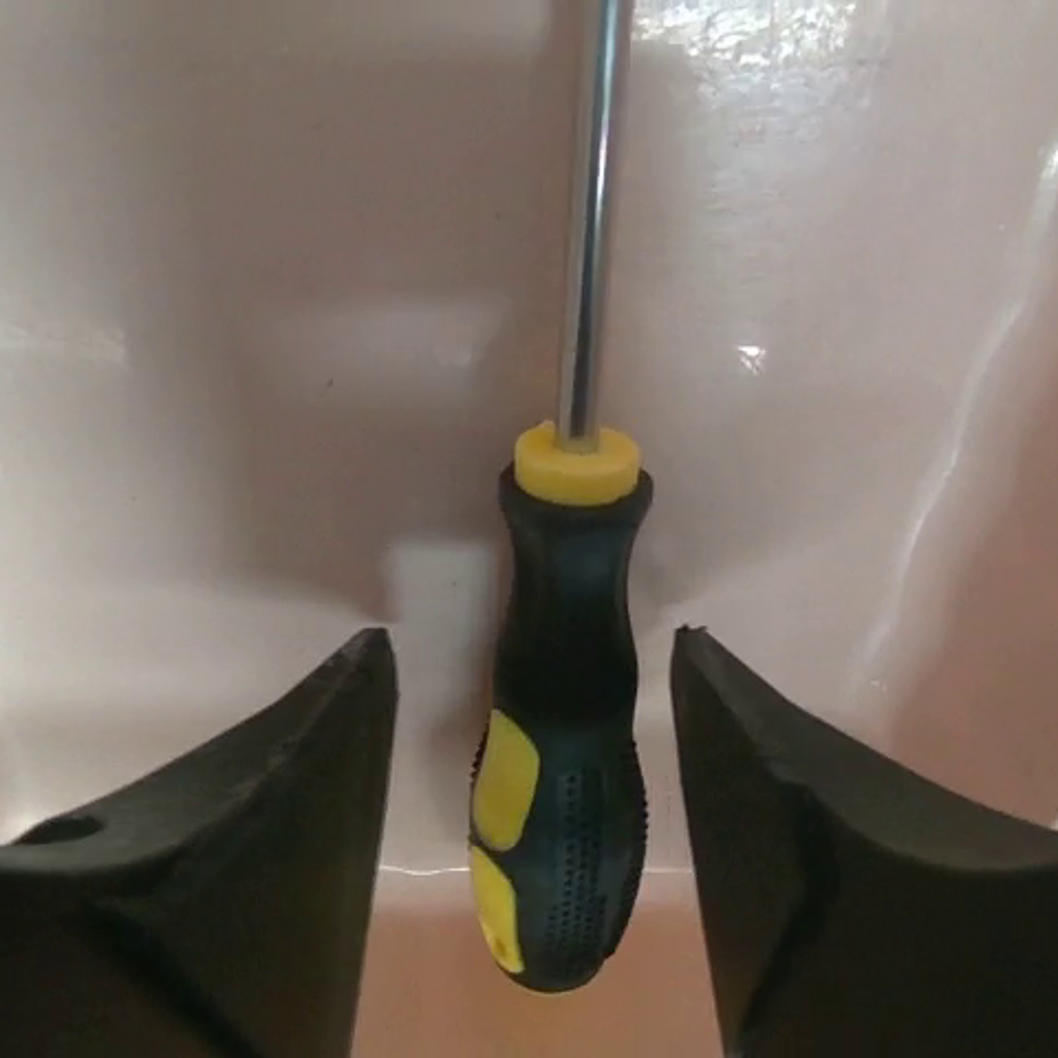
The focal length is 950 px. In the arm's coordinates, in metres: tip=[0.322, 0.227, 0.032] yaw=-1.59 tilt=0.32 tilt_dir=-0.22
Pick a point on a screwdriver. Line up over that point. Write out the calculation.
Screwdriver: pixel (560, 799)
Where the gripper would land: (537, 651)
Gap right in the image ≈ 0.002 m
Gap up in the image ≈ -0.014 m
Image right, in the arm's axes = (cos(yaw), sin(yaw)) = (cos(-1.59), sin(-1.59)) = (-0.019, -1.000)
Image up, in the arm's axes = (-sin(yaw), cos(yaw)) = (1.000, -0.019)
Move = gap right × image right + gap up × image up = 0.002 × (-0.019, -1.000) + (-0.014) × (1.000, -0.019) = (-0.014, -0.002) m
New position = tip + move = (0.322, 0.227) + (-0.014, -0.002) = (0.308, 0.225) m
Length of the move = √((-0.014)² + (-0.002)²) = 0.014 m
Lined up before the move (within 0.02 m)? 0.014 < 0.02, so yes
